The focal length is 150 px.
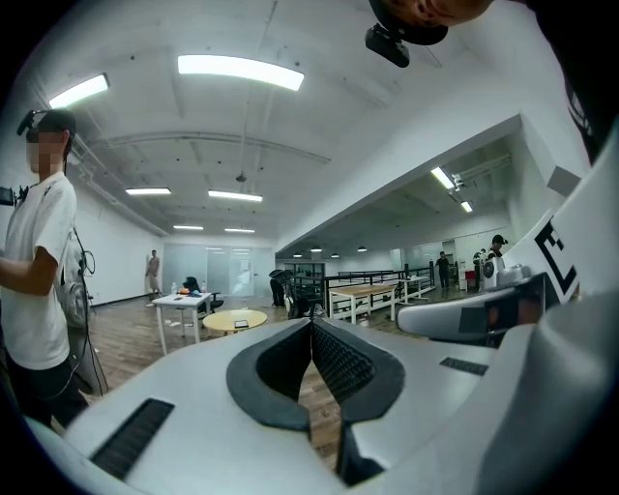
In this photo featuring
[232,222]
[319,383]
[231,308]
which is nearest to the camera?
[319,383]

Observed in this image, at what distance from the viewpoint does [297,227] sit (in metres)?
4.471

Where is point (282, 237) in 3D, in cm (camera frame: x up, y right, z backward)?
(44.1, -120.2, -608.5)

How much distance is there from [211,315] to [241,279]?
5.697m

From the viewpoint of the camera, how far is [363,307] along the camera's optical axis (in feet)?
11.759

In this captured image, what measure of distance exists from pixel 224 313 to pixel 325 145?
3.204 metres

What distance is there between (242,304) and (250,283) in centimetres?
180.0

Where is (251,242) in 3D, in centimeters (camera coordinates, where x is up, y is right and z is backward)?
(27.1, -286.7, -676.2)

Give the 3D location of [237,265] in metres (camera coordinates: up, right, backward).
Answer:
(-0.823, -3.446, -6.372)

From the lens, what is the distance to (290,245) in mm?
5354

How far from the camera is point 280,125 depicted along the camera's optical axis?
202.7 cm

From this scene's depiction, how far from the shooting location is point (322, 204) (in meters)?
3.088

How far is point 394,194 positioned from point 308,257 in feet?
14.811

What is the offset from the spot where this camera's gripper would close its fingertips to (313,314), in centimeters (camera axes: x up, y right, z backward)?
(-95.1, 2.9, -196.7)

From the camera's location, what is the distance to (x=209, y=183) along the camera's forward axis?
3.648m

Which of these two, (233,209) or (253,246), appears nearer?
(233,209)

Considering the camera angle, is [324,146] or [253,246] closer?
[324,146]

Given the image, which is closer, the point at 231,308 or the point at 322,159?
the point at 322,159

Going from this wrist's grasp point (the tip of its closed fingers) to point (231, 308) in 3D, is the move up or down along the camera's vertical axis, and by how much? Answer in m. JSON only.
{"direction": "down", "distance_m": 1.832}

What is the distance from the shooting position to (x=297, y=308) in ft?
6.893

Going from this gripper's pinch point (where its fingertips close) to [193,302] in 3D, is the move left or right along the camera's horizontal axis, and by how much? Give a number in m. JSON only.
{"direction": "left", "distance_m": 1.502}

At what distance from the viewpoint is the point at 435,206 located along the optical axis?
4868 mm

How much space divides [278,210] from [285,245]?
5.181ft

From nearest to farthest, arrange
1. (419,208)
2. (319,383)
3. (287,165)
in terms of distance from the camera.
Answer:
(319,383) → (287,165) → (419,208)

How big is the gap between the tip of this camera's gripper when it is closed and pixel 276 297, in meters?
4.976

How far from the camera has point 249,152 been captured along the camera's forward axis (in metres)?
2.726

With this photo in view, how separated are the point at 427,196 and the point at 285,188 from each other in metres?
4.896
